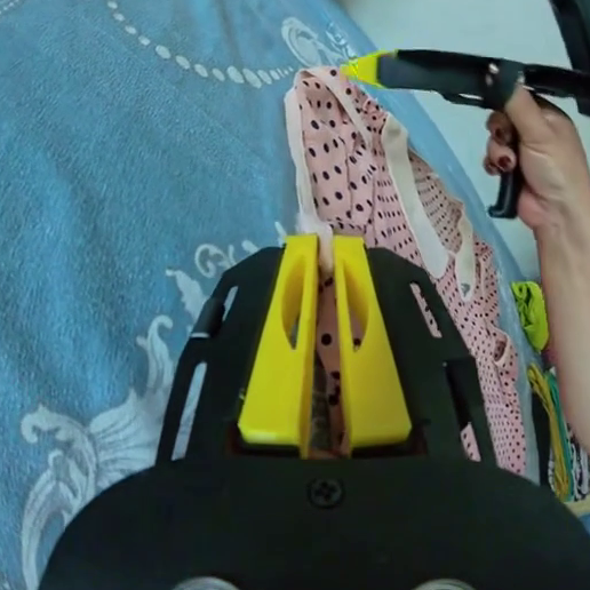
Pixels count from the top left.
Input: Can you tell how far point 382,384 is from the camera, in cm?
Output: I'd estimate 7.3 cm.
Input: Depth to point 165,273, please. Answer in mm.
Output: Close to 132 mm.
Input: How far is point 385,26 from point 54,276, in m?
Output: Roughly 0.715 m.
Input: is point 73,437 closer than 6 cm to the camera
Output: no
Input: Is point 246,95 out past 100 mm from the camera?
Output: yes
